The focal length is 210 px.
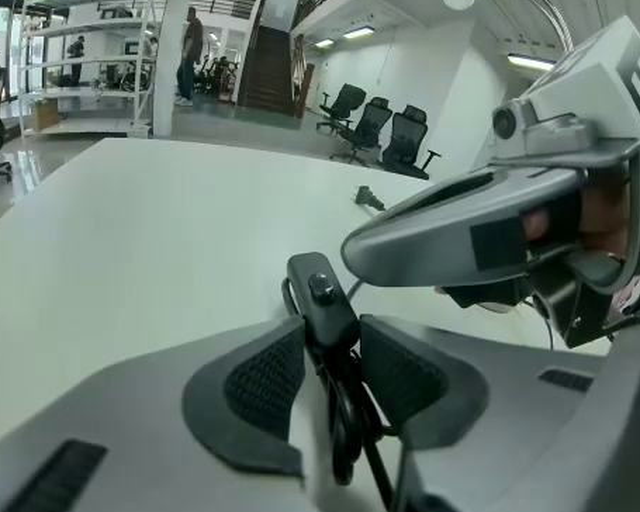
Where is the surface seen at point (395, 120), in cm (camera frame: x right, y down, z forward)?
(92.7, -162.2, 214.0)

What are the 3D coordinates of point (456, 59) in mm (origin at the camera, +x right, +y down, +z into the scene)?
(1906, -2630, 1823)

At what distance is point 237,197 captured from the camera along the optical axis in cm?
23.7

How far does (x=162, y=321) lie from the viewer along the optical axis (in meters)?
0.12

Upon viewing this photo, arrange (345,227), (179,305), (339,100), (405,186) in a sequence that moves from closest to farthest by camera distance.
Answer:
(179,305) < (345,227) < (405,186) < (339,100)

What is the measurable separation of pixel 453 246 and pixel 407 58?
431.4 centimetres

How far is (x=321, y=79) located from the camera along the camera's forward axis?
457.9 centimetres

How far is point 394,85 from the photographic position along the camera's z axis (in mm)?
2851

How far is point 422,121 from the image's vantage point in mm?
2121

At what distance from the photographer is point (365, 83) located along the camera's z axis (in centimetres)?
344.0

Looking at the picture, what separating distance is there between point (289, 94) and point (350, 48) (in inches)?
76.78

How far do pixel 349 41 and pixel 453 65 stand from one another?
329.4cm

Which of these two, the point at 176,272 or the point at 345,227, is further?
the point at 345,227

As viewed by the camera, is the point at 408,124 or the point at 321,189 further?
the point at 408,124

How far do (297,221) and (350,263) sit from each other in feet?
0.49

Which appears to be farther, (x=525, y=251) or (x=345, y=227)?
(x=345, y=227)

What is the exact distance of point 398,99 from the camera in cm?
286.7

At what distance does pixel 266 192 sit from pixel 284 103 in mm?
5202

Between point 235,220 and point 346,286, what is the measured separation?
0.13 m

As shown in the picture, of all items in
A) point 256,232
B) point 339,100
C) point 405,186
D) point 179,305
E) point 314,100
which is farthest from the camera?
point 314,100

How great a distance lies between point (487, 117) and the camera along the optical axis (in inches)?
97.91

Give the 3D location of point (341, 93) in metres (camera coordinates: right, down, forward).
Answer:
(0.389, -3.085, 3.305)

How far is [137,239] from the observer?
154mm
